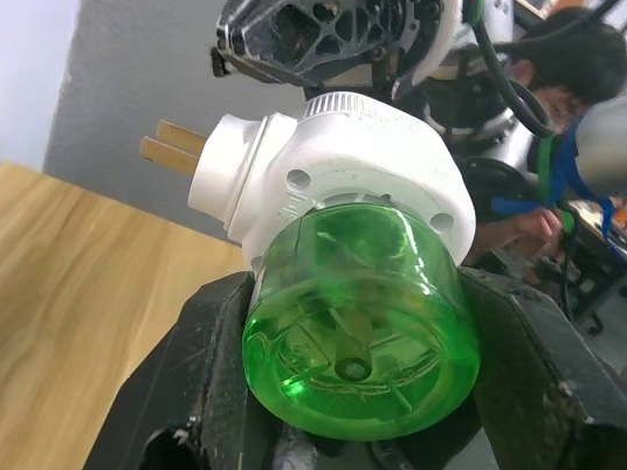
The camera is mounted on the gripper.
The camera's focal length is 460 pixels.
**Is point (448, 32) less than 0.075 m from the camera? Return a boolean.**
False

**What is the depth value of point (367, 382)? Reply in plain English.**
Relative to the camera, point (367, 382) sits at a depth of 0.088 m.

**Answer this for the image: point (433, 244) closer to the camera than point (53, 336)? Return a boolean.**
True

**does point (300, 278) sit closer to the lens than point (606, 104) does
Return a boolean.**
True

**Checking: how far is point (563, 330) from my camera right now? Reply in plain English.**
Measured from the camera, point (563, 330) is 0.068 m away.

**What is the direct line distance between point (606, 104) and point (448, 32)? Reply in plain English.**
The distance from point (606, 104) to point (448, 32) is 0.200 m.

